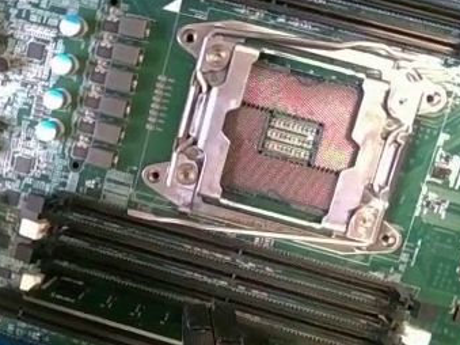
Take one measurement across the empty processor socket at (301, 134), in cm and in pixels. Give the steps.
Physical size: about 8.2 cm
Endpoints: (186, 104), (401, 160)
Size in the image = sqrt((401 - 186)^2 + (160 - 104)^2) = 222 px
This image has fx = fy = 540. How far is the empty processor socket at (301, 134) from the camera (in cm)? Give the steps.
Distance = focal length * physical size / size in the image = 540 * 8.2 / 222 = 19.9 cm
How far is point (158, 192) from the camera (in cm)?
21.2
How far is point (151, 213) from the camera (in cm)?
20.0
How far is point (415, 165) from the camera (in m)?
0.200
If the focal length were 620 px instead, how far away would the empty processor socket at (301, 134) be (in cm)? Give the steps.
Distance = focal length * physical size / size in the image = 620 * 8.2 / 222 = 22.9 cm
